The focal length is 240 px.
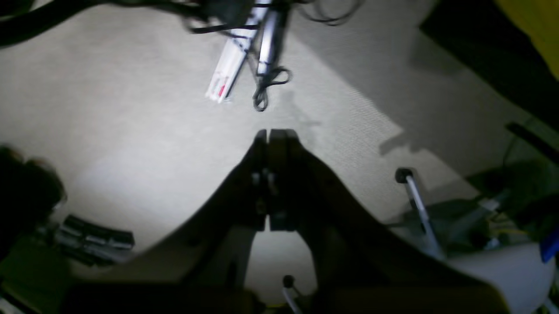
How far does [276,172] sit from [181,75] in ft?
0.534

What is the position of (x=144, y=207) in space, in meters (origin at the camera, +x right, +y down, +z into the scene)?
(-0.161, 0.060, 0.282)

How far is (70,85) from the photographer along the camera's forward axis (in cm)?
21.2

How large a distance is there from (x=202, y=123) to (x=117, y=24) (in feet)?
0.326

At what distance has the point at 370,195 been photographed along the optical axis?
270 millimetres

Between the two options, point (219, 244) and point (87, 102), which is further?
point (87, 102)

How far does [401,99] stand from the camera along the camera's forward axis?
21.8cm

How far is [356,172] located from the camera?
0.256 meters

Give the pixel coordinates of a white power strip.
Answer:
(229,70)

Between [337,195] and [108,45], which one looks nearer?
[337,195]

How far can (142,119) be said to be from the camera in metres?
0.226

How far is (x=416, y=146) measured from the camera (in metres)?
0.240

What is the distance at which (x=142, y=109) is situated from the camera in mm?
222

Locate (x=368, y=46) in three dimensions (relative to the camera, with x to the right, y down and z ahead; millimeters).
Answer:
(72, -92, 198)

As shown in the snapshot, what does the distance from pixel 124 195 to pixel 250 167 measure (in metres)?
0.251

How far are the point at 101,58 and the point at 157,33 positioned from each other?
0.183ft

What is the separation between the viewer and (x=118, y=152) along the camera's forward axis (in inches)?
9.68
